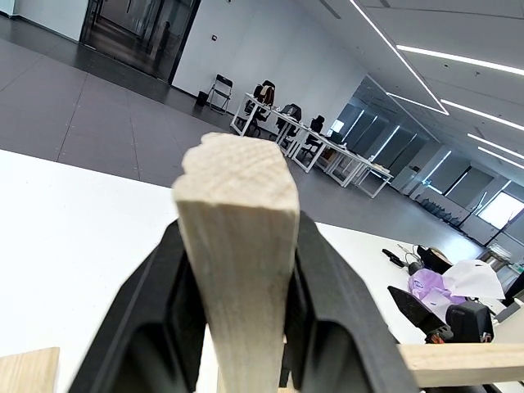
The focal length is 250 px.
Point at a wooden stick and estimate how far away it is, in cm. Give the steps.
Position in the image: (248, 250)
Opposite edges: (193, 273), (293, 252)
Apparent span = √((293 − 193)² + (273 − 252)²) = 102 px
Actual span ≈ 2.5 cm
Depth = focal length × actual span ÷ apparent span = 250 × 2.5 ÷ 102 = 6.1 cm
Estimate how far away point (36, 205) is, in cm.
29.5
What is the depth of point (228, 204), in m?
0.055
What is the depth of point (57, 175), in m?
0.356
